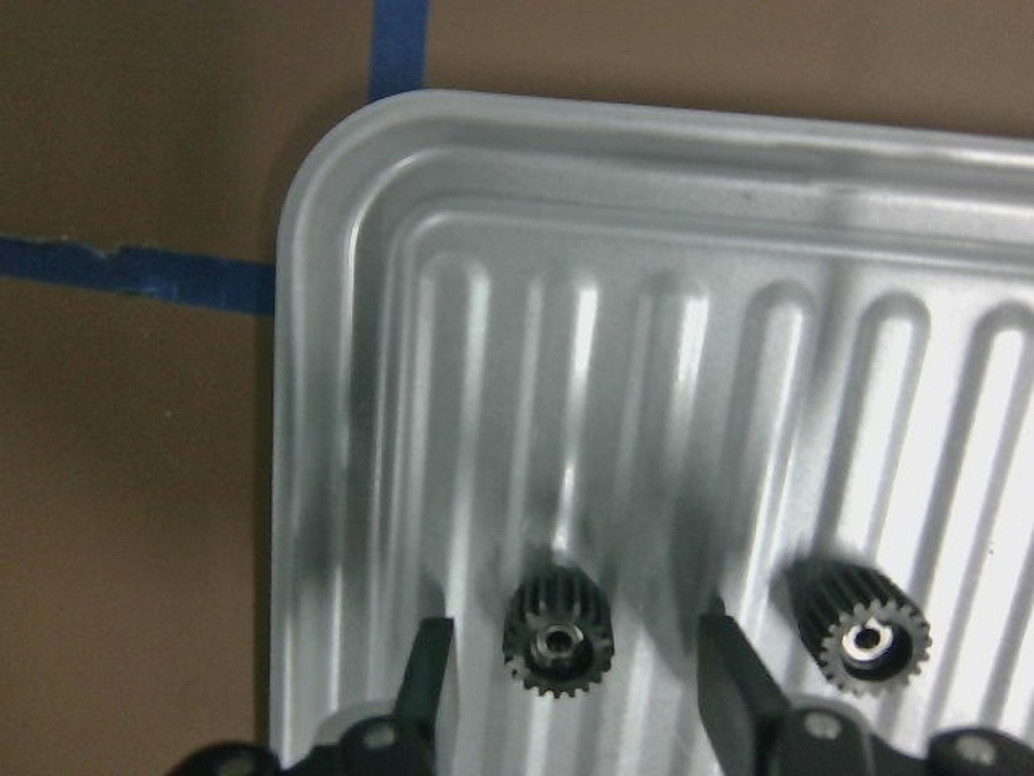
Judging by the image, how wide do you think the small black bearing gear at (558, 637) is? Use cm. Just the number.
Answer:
2.0
